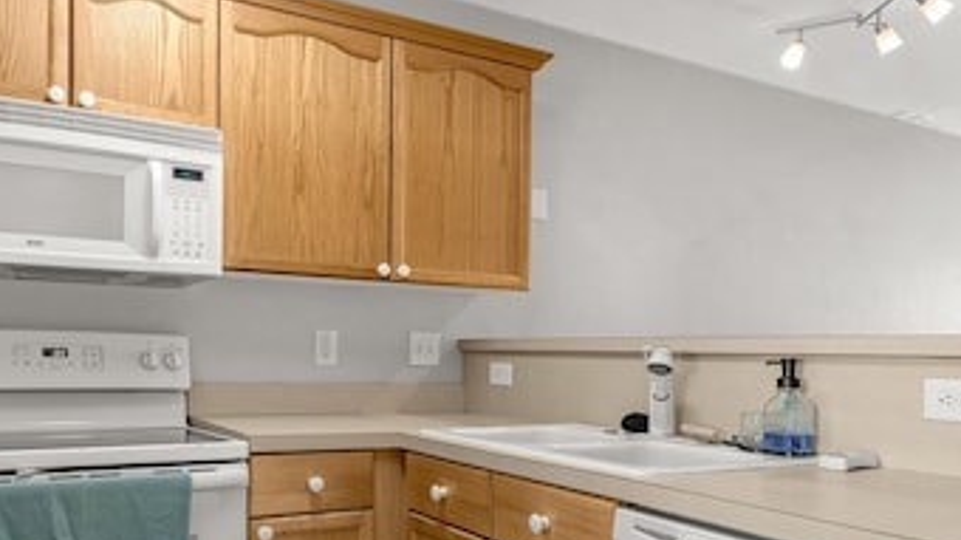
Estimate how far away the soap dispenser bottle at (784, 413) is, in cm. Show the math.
Opposite edges: (788, 357), (788, 457)
Actual span ≈ 21.2 cm
Span in the image = 457 - 357 = 100 px
Focal length ≈ 840 px
Depth = focal length · actual span / span in the image = 840 · 21.2 / 100 = 178.1 cm
